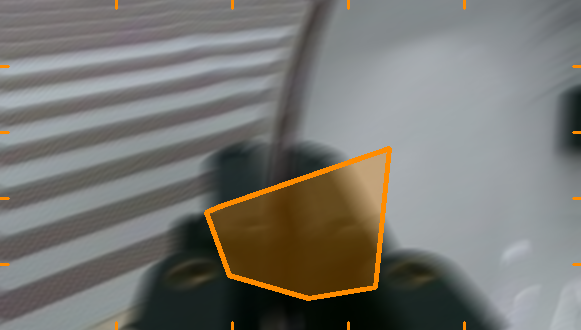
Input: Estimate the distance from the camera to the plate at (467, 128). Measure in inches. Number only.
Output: 7.5
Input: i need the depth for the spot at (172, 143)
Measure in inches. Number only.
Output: 10.7
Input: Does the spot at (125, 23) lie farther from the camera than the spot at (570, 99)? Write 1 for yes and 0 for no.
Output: 1
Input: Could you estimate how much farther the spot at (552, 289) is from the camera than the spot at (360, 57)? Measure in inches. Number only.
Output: 1.6
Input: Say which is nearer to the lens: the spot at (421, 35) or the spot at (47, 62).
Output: spot at (421, 35)
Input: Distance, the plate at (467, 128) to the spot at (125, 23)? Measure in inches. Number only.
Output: 9.0
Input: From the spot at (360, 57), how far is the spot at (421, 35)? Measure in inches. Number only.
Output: 1.1
